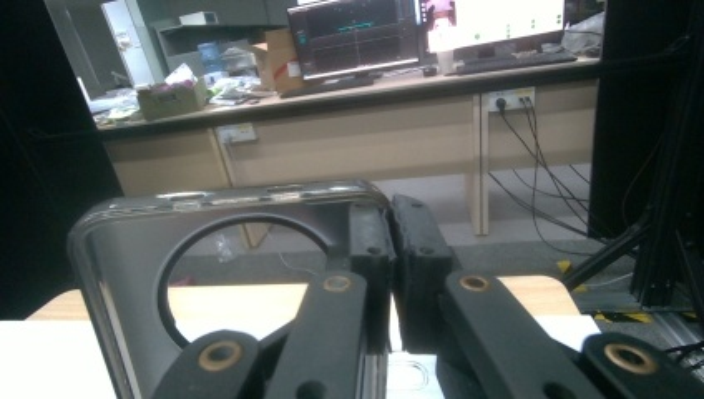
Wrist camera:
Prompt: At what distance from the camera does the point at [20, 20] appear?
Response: 112.0 centimeters

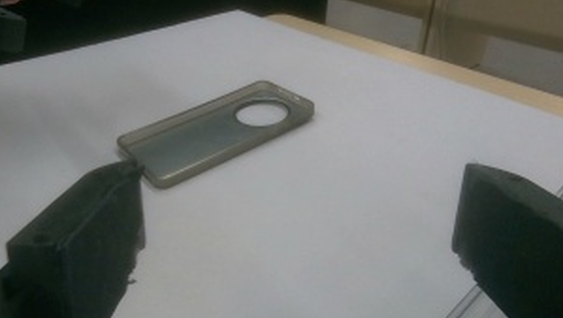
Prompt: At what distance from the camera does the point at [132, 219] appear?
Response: 8.6 centimeters

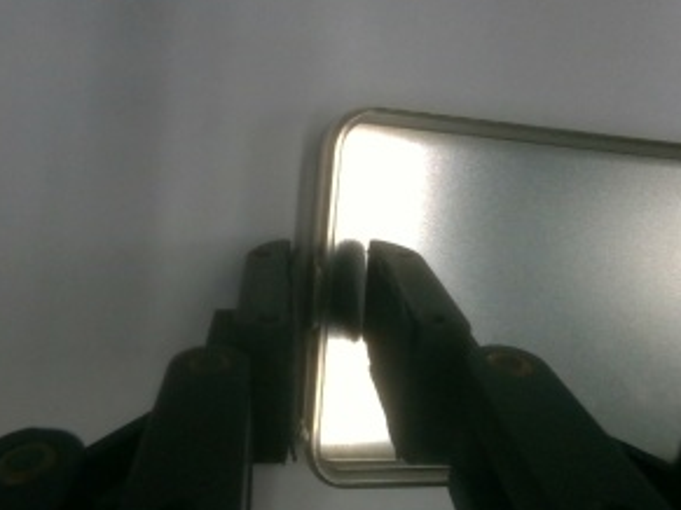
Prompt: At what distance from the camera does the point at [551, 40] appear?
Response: 12.4 centimeters

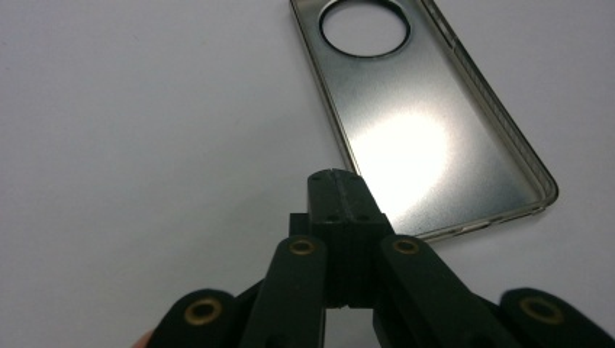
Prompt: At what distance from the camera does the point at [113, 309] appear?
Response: 12.2 centimeters

